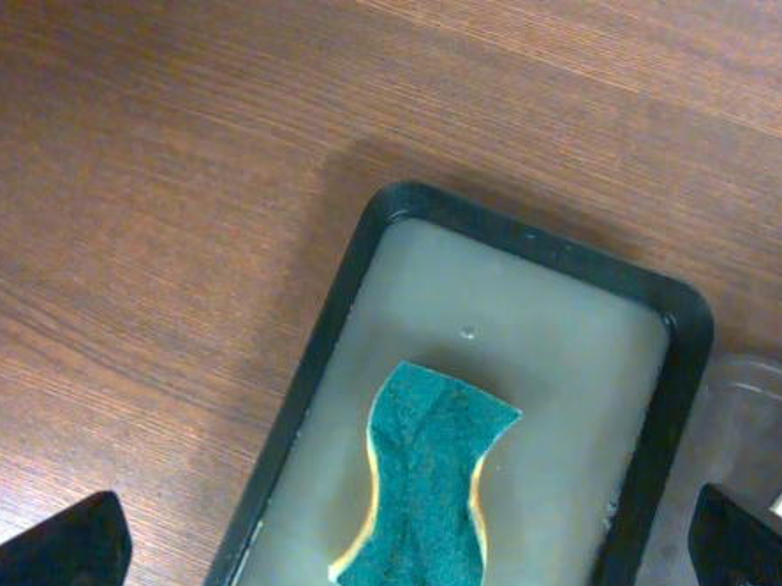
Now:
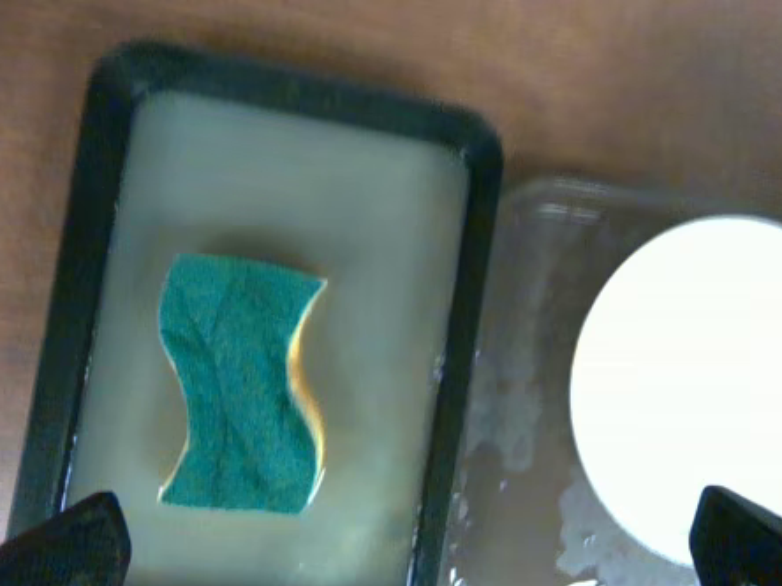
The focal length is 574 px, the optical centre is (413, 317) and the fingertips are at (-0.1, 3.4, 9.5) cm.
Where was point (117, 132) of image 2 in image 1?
[370, 246]
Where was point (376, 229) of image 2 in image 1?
[572, 374]
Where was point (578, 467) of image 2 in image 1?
out of view
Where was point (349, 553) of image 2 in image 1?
out of view
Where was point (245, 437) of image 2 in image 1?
[421, 541]
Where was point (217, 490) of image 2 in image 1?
[386, 585]
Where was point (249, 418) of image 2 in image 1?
[429, 525]
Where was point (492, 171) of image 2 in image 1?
[700, 343]
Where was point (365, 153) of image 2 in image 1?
[575, 303]
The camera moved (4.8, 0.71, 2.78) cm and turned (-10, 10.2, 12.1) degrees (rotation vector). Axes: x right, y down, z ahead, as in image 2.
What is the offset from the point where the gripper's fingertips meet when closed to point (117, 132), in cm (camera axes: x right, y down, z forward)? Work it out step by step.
In image 1: (370, 246)
Lens distortion: small
Without the rotation = (370, 246) rotated by (10, -10.2, -12.1) degrees = (235, 160)
Parallax in x = 235 - 117 = 118 px
Pixels from centre = 235 - 413 = -178 px
Depth = (focal length * move right - pixels from centre * move ahead) / parallax = (574 * 4.8 - (-178) * 2.78) / 118 = (2755.2 - (-494.84)) / 118 = 3250.04 / 118 = 27.5 cm
Right of the camera ≈ -14.3 cm
Down from the camera ≈ -9.0 cm
Offset = (right, down, depth) - fingertips = (-14.3, -9.0, 27.5) - (-0.1, 3.4, 9.5) = (-14.2, -12.4, 18.0) cm
Is that point where the fingertips would close? no
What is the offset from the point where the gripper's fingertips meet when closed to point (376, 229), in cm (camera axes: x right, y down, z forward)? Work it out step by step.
In image 1: (572, 374)
Lens distortion: small
Without the rotation = (572, 374) rotated by (10, -10.2, -12.1) degrees = (464, 251)
Parallax in x = 464 - 376 = 88 px
Pixels from centre = 464 - 413 = 51 px
Depth = (focal length * move right - pixels from centre * move ahead) / parallax = (574 * 4.8 - 51 * 2.78) / 88 = (2755.2 - 141.78) / 88 = 2613.42 / 88 = 29.7 cm
Right of the camera = (x - centre x) * depth / focal length = (376 - 413) * 29.7 / 574 = -1.9 cm
Down from the camera = (y - centre y) * depth / focal length = (229 - 317) * 29.7 / 574 = -4.6 cm
Offset = (right, down, depth) - fingertips = (-1.9, -4.6, 29.7) - (-0.1, 3.4, 9.5) = (-1.8, -8.0, 20.2) cm
Is that point where the fingertips would close? no
